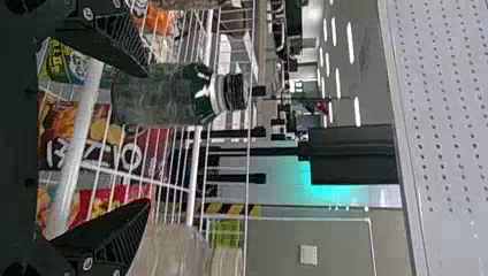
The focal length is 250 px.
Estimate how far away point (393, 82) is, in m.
0.427
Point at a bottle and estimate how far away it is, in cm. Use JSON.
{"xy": [185, 94], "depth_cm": 22.9}
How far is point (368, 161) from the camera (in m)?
1.305
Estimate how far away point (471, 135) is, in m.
0.383
